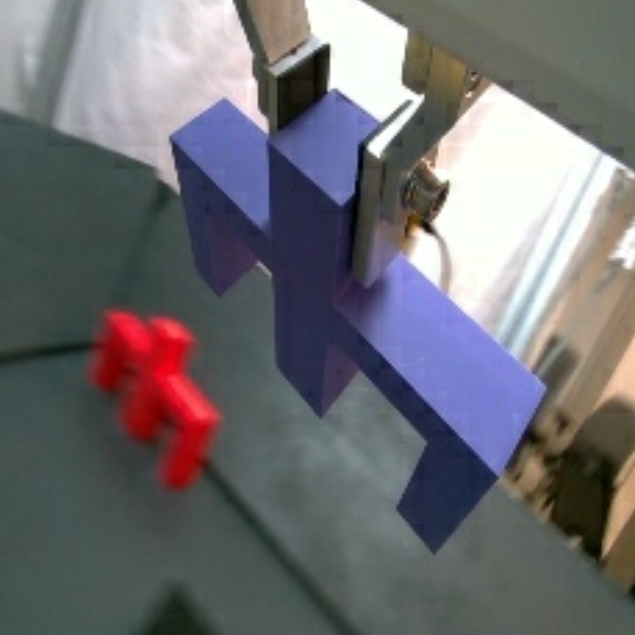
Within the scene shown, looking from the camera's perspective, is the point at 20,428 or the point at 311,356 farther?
the point at 20,428

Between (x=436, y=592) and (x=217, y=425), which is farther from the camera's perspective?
(x=217, y=425)

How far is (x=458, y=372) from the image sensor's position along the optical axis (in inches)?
5.43

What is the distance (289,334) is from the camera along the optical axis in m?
0.180

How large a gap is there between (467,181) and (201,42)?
0.419 meters

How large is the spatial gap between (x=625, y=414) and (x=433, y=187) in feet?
9.107

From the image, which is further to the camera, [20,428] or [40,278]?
[40,278]

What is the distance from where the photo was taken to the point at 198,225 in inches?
7.92

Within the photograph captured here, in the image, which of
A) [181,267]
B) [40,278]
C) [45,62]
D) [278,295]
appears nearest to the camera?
[278,295]

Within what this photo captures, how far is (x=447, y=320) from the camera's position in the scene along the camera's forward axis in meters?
0.146

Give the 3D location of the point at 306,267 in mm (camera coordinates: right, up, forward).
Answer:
(-4, 13, 147)

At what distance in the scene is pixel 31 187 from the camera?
0.480 meters

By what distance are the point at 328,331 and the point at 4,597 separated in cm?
29.2

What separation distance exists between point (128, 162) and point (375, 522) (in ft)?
1.634

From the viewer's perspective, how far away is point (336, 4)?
0.634 m

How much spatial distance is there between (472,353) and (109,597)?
12.65 inches

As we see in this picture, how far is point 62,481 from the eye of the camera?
38.1 cm

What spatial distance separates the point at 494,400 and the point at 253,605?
1.114ft

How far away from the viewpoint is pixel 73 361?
50.5 centimetres

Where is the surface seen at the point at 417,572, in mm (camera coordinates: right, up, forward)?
(104, -200, 458)

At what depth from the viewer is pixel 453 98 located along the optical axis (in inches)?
3.79

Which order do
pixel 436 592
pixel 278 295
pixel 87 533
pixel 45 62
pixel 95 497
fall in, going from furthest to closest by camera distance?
pixel 45 62
pixel 436 592
pixel 95 497
pixel 87 533
pixel 278 295

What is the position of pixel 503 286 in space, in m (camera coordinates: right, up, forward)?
(0.238, 0.030, 0.562)
